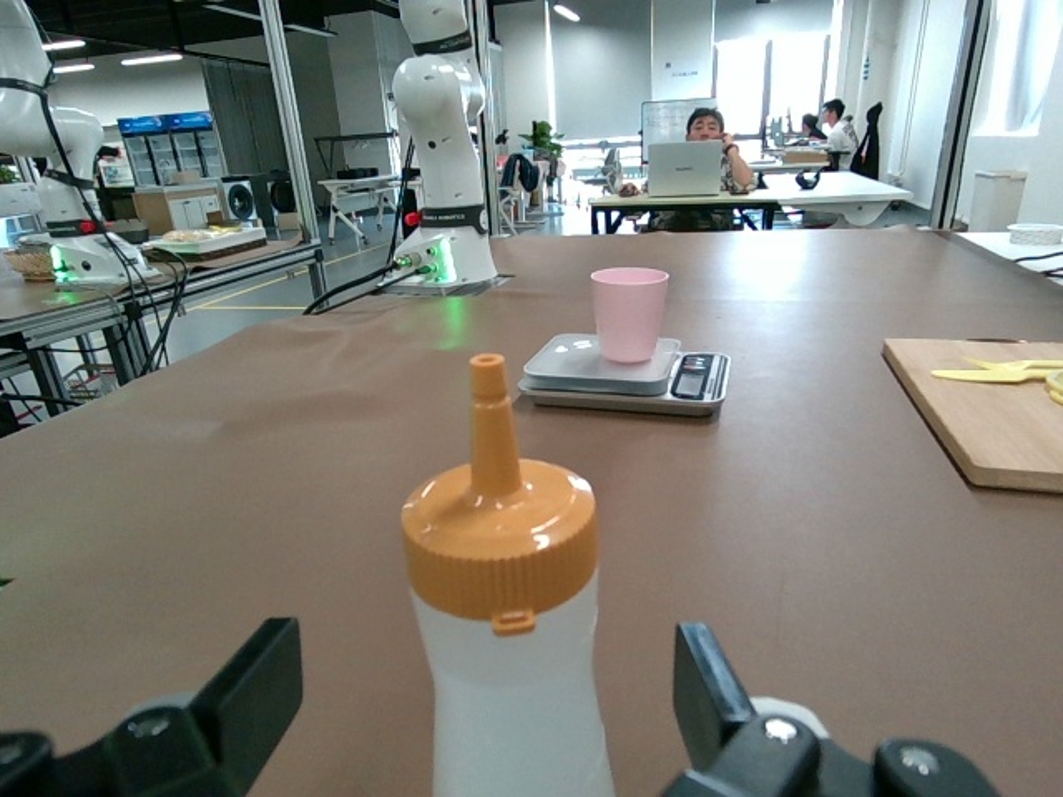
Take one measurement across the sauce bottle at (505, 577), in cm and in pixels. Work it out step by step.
Real size ≈ 4.9 cm
Endpoints: (411, 583), (596, 572)
Apparent size = sqrt((596 - 411)^2 + (583 - 572)^2) = 185 px
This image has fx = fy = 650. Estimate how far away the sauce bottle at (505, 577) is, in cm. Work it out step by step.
Depth = focal length * real size / apparent size = 650 * 4.9 / 185 = 17.2 cm
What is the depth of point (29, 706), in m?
0.32
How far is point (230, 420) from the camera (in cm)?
65.8
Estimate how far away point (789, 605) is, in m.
0.36
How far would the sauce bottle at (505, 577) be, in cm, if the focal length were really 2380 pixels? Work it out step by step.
Depth = focal length * real size / apparent size = 2380 * 4.9 / 185 = 63.0 cm
